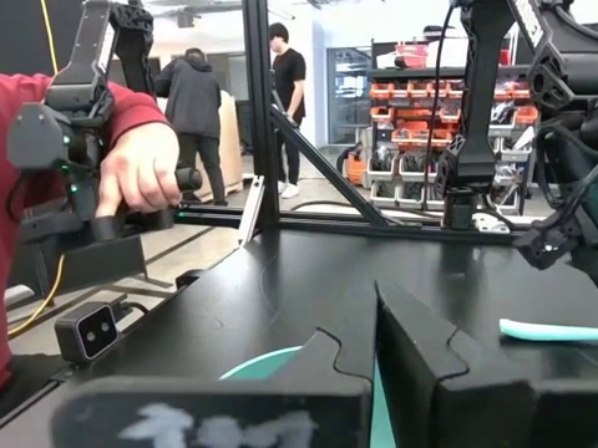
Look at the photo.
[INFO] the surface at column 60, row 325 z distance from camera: 39.7 cm
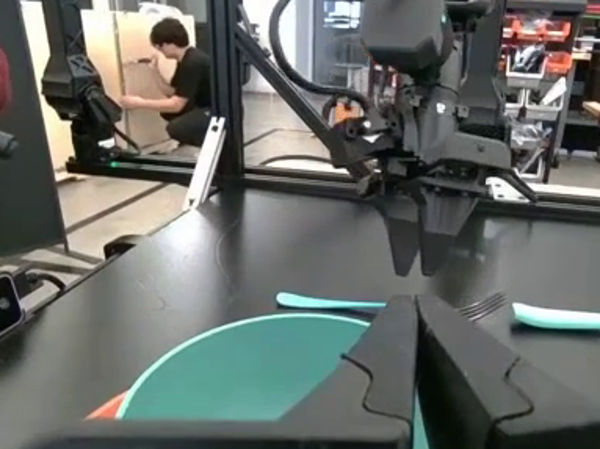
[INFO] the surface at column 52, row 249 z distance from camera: 243.5 cm
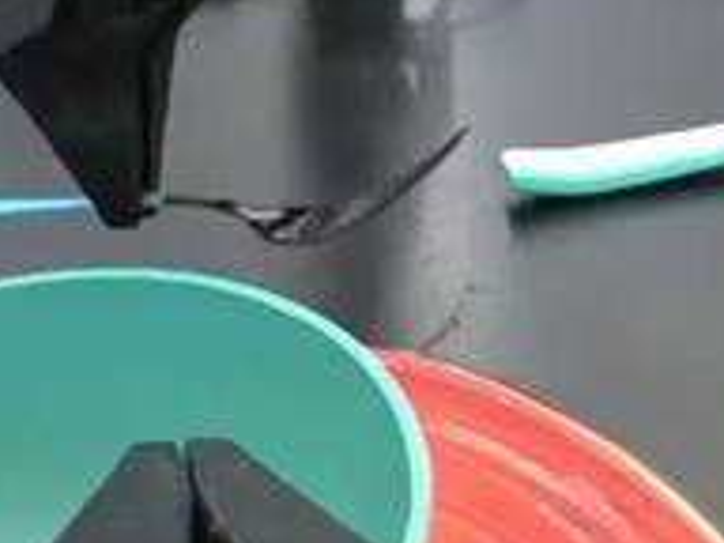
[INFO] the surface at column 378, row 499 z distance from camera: 21.3 cm
